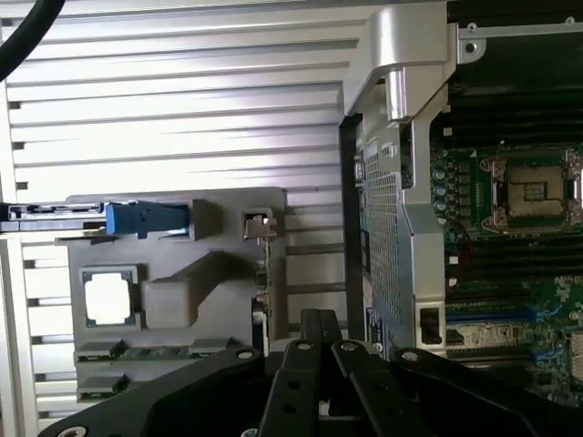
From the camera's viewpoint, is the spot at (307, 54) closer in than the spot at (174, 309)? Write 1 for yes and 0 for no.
0
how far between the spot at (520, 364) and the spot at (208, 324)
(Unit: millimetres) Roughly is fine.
306 mm
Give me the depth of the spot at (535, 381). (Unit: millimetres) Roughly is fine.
343 mm
